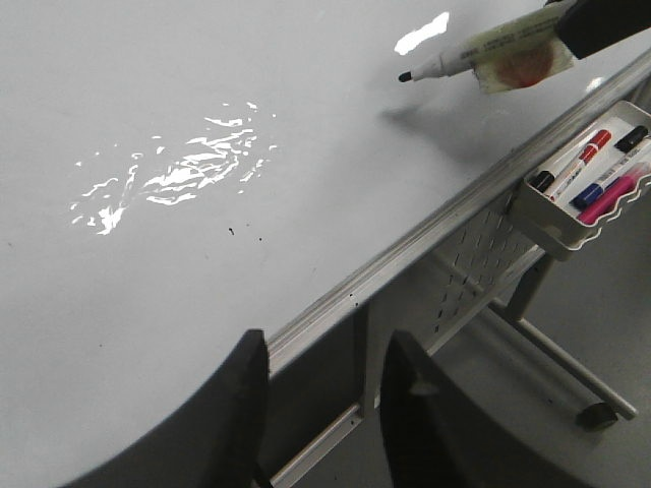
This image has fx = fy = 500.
Please identify which of point (90, 240) and point (292, 190) is nearest the camera. point (90, 240)
Is the separation between point (54, 327) and the camera under 40 centimeters? yes
hey which is further back, point (526, 318) or point (9, 60) point (526, 318)
Quick one: point (624, 113) or point (156, 402), which is farther out from the camera? point (624, 113)
How distant is point (624, 113) from point (90, 240)? Report lengths in cm. Digits only. 61.2
Let me check the distance from point (292, 190) to point (156, 402). Report lengths in cm. Digits only. 12.8
